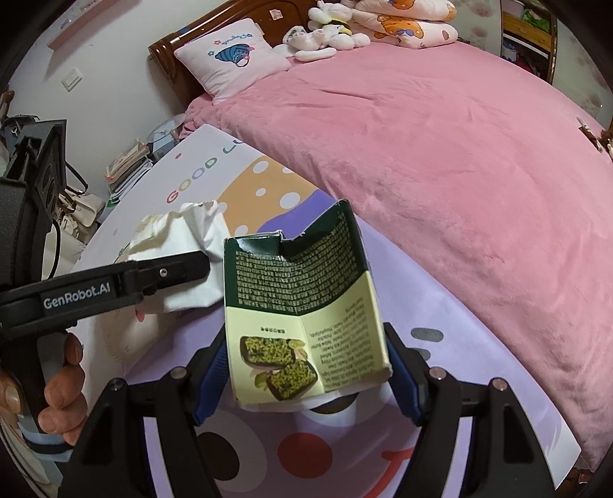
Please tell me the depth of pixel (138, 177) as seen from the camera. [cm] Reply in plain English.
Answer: The camera is 67.6 centimeters from pixel (138, 177).
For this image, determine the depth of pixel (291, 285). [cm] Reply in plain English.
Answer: The camera is 12.7 centimeters from pixel (291, 285).
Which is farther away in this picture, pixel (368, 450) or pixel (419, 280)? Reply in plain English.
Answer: That would be pixel (419, 280).
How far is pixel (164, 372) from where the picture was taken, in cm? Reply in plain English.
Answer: Roughly 14.9 centimeters from the viewpoint.
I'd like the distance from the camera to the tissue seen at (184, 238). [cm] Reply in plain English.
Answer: Maybe 14.2 centimeters.
